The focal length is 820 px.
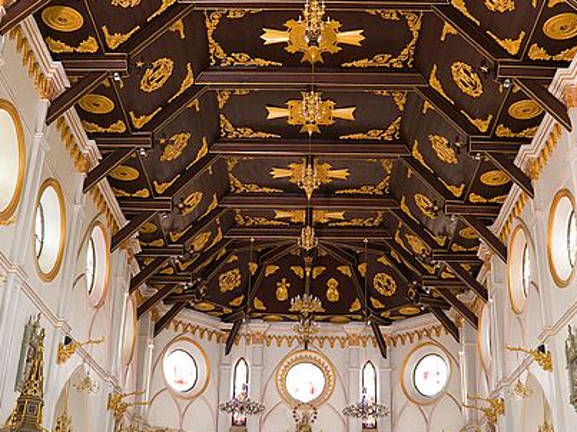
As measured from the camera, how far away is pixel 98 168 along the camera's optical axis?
21.7 meters

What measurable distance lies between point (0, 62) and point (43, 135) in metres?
2.77

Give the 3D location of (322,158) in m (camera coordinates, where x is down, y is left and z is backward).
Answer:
(-1.77, -1.06, -25.13)

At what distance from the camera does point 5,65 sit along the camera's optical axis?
16010 millimetres

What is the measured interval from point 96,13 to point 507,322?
15.0 metres

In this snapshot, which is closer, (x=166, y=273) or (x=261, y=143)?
(x=261, y=143)

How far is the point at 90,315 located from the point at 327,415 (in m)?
14.6

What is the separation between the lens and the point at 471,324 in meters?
30.5

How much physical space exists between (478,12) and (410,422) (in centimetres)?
2091

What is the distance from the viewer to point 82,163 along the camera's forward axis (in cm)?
2138

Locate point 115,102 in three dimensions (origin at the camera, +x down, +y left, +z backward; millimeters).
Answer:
(-2771, 4219, -20142)

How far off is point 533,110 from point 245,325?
62.7 feet

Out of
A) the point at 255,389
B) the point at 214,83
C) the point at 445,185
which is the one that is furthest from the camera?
the point at 255,389

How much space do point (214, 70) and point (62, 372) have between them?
840cm

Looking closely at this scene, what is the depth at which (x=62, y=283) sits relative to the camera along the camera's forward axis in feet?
65.5

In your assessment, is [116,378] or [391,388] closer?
[116,378]

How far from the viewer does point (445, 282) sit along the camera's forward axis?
29245 mm

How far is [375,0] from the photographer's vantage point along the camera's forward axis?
17.8m

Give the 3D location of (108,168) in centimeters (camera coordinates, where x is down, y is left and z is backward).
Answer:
(-124, 469, -2148)

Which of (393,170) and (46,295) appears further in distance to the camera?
(393,170)

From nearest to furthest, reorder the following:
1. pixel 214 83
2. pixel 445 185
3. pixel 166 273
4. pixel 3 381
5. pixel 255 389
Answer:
pixel 3 381 < pixel 214 83 < pixel 445 185 < pixel 166 273 < pixel 255 389

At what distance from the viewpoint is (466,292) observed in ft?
98.4

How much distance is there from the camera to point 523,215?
73.7 feet
